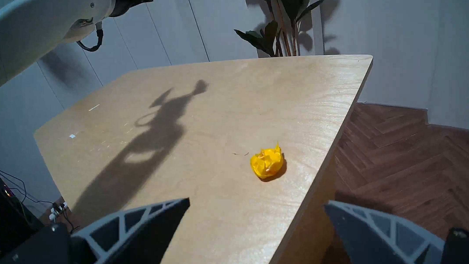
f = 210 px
Depth reading at the yellow scrap?
=> 23.5 cm
Does the yellow scrap fit in 7 cm of space side to side? Return a boolean.
=> true
